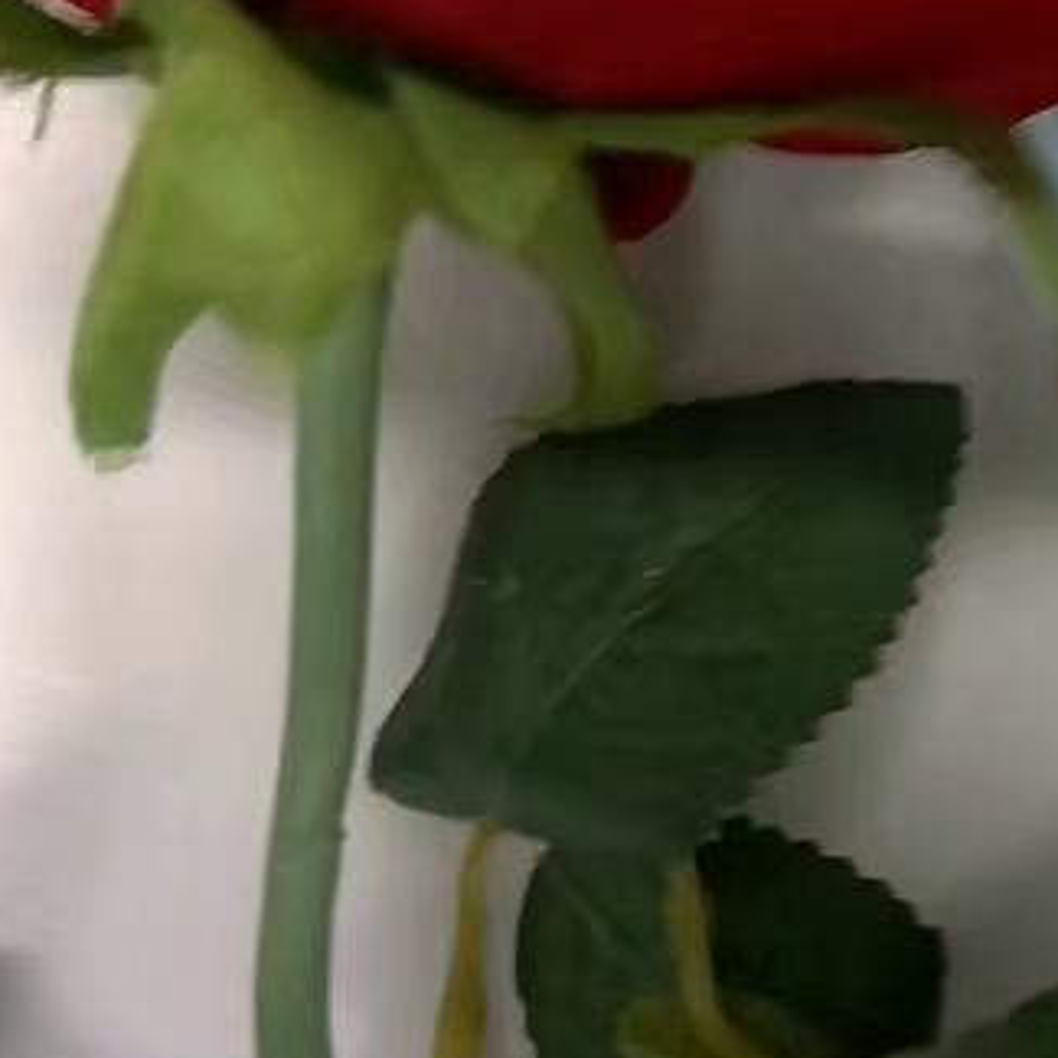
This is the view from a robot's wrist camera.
(1) Tell me how far into the scene the big leaf at [638, 635] sits, measured from the camera. No need to be exact. Say it as you would aloud.
Solution: four inches
(2) Confirm or deny: the big leaf at [638, 635] is wider than 0.62 inches. (Y/N)
Solution: Y
